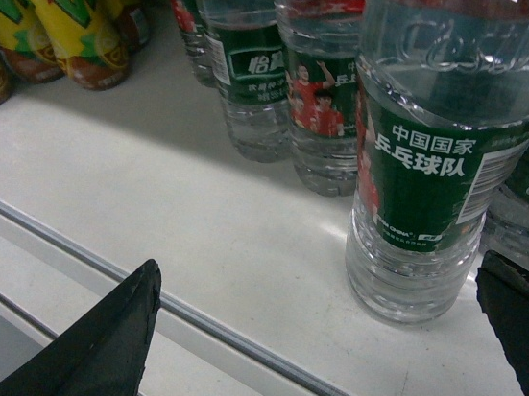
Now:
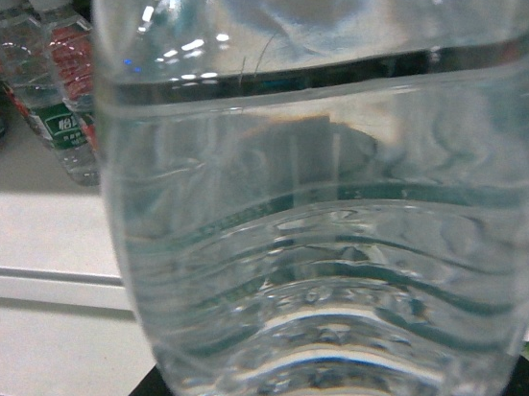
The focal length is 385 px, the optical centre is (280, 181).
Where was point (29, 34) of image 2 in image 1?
out of view
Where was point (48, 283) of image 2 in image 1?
[186, 326]
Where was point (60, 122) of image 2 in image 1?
[254, 60]
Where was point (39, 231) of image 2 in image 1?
[180, 221]
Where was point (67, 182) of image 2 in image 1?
[223, 144]
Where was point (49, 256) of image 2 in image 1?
[192, 276]
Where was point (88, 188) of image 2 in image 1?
[254, 164]
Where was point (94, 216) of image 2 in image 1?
[263, 220]
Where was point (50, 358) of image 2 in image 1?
hidden
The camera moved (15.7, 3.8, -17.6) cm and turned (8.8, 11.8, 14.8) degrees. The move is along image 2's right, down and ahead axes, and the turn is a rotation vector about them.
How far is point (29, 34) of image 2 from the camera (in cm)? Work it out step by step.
Same point in image 1: out of view, so can't triangulate
Depth ≈ 36.8 cm
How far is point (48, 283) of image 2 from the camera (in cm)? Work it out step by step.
Same point in image 1: (186, 326)
Lens distortion: small
Corrected for the turn = (186, 326) rotated by (-8.8, -11.8, -14.8) degrees = (142, 445)
Disparity in y = 445 - 283 = 162 px
Pixels from centre = 445 - 181 = 264 px
Depth = (focal length * move down - pixels from centre * move ahead) / disparity = (385 * 3.8 - 264 * (-17.6)) / 162 = (1463 - (-4646.4)) / 162 = 6109.4 / 162 = 37.7 cm
